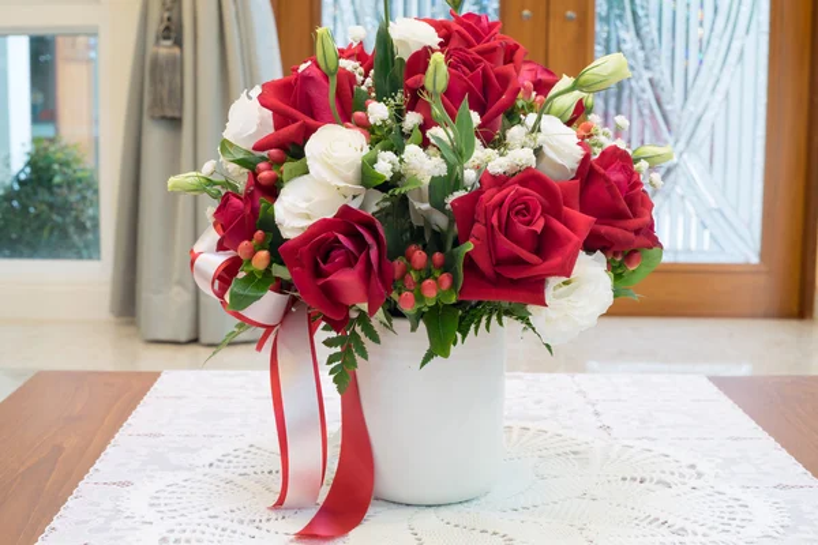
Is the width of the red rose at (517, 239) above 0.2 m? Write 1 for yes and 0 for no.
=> 0
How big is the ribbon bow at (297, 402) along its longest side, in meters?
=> 0.29
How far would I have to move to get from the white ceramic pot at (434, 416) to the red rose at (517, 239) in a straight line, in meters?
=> 0.20
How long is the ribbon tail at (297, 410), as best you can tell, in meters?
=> 0.17
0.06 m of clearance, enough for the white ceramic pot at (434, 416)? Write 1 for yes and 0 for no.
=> 0
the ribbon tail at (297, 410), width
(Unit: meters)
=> 0.04
